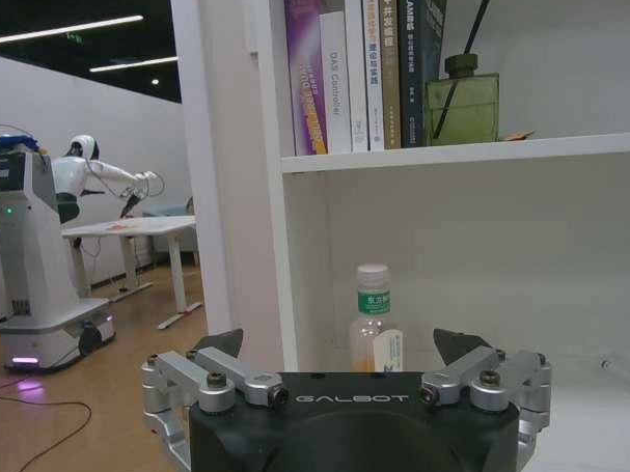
Say which is nearer to the lens: the spot at (48, 47) or the spot at (201, 15).
Answer:
spot at (201, 15)
In this image, which is closer: the spot at (131, 300) or the spot at (608, 83)?
Answer:
spot at (608, 83)
Determine whether the spot at (15, 349) is located at a distance greater than 3.3 m from the camera.
Answer:
no
Check if the spot at (237, 22) is closer to camera than the spot at (354, 37).
Answer:
no
Please determine how far apart the spot at (131, 300) and the spot at (237, 22) are. Give it in m.
Answer:
3.620
The spot at (608, 83) to the spot at (48, 47), how far in m?
Answer:
7.594
